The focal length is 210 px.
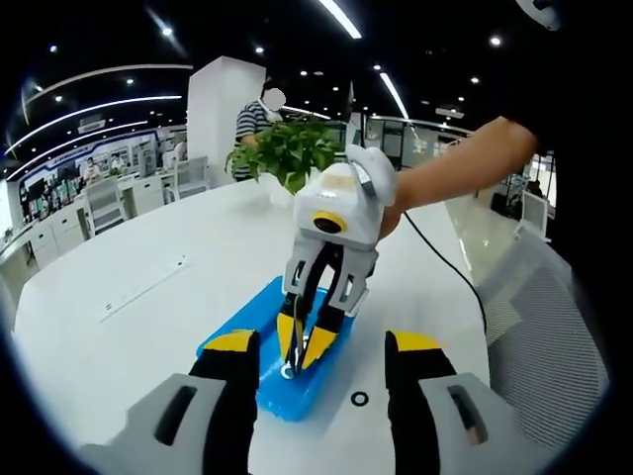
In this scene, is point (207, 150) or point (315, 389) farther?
point (207, 150)

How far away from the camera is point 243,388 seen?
57mm

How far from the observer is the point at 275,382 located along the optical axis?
0.615ft

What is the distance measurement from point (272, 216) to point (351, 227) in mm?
543

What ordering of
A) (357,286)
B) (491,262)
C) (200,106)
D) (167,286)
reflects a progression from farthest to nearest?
(200,106)
(491,262)
(167,286)
(357,286)

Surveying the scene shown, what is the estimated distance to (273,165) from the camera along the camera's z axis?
60.7 cm

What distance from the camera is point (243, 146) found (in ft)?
2.09

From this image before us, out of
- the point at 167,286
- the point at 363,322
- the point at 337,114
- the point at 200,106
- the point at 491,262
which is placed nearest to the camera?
the point at 363,322

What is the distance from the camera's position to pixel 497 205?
3498 mm

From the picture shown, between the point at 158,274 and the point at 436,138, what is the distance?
6640 millimetres

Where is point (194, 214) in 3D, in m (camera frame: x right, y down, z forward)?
(-0.472, -0.089, 0.675)

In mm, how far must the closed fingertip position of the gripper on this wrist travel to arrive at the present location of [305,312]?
82

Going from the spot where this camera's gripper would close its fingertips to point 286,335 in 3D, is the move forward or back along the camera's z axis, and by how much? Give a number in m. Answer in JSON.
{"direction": "forward", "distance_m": 0.063}

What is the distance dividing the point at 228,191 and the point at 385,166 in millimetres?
1018

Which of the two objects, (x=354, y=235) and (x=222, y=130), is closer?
(x=354, y=235)

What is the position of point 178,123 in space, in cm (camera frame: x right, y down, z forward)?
(-354.5, -286.3, 371.8)

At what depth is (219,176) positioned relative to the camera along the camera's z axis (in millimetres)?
2715

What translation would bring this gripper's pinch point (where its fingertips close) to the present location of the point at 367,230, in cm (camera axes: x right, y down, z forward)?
(3.3, -6.5, 4.4)

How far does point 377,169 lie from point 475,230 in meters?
3.58

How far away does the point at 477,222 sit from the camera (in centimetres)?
306.8

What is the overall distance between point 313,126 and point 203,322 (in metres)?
0.67

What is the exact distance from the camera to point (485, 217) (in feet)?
11.07

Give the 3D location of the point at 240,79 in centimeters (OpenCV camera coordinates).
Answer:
(-131.5, -260.7, 251.8)

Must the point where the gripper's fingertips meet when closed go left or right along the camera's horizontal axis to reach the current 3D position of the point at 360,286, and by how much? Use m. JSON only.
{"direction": "right", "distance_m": 0.033}

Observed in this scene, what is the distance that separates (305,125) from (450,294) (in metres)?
0.67

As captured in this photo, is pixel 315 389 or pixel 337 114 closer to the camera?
pixel 315 389

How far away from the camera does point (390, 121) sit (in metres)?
5.17
